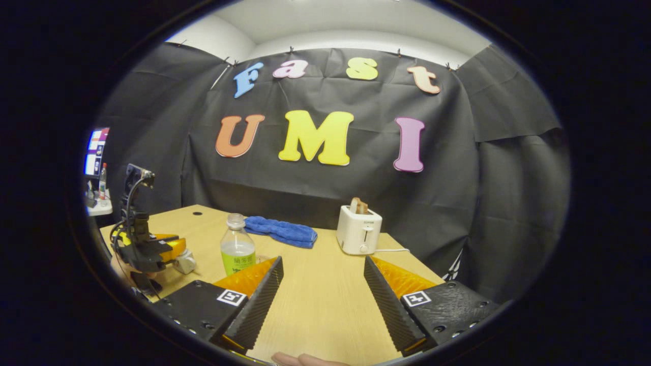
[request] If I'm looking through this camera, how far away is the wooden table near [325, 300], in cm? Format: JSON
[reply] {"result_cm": 27.5}
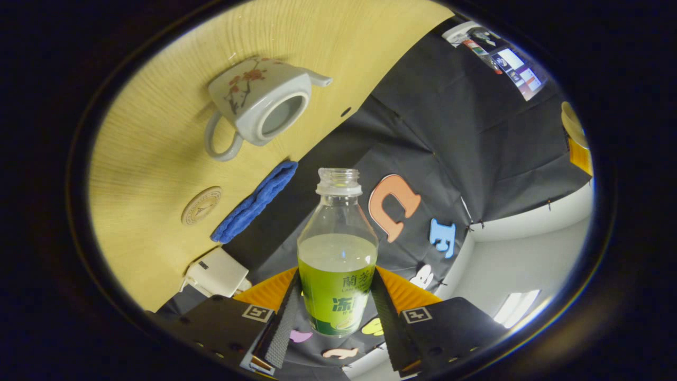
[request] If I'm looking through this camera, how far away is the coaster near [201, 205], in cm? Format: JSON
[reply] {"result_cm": 20.9}
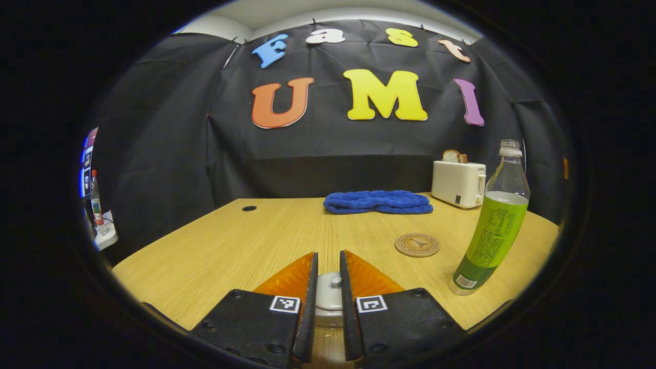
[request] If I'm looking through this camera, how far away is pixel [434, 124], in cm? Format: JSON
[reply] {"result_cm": 52.1}
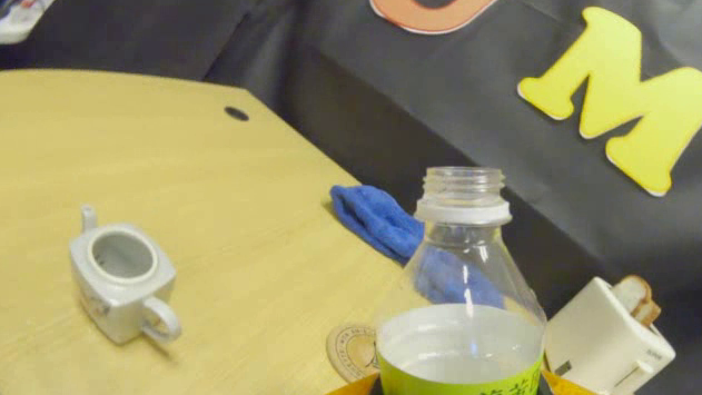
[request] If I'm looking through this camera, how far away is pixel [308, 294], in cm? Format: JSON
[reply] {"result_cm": 35.8}
